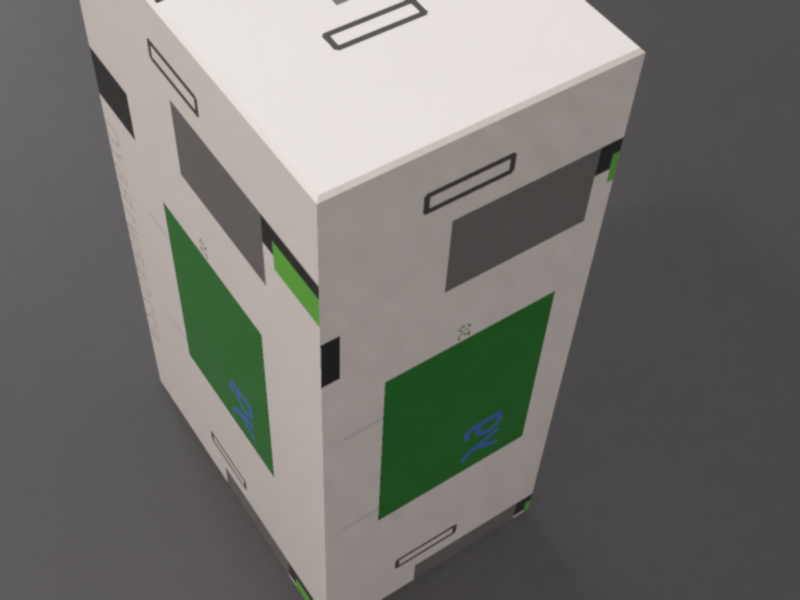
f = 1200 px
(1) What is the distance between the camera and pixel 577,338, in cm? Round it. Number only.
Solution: 37
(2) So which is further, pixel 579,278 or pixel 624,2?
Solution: pixel 624,2
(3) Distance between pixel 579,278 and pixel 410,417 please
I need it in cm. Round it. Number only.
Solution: 5
